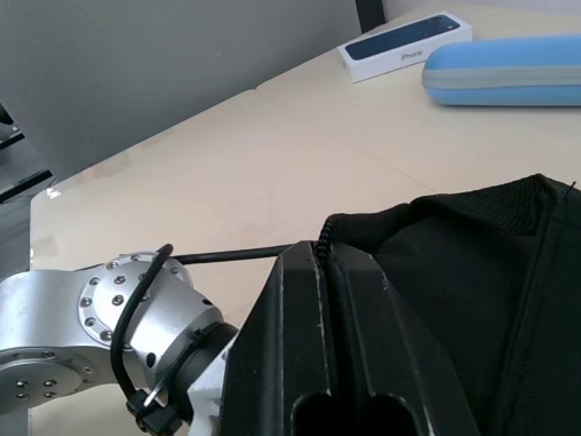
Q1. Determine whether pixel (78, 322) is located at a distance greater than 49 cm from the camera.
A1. No

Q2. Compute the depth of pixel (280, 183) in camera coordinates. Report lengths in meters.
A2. 0.469 m

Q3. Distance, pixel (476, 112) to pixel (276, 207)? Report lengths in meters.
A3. 0.237 m

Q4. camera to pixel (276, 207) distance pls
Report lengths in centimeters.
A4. 43.5 cm

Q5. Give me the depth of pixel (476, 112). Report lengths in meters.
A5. 0.478 m

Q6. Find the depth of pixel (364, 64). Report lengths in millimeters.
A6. 621 mm

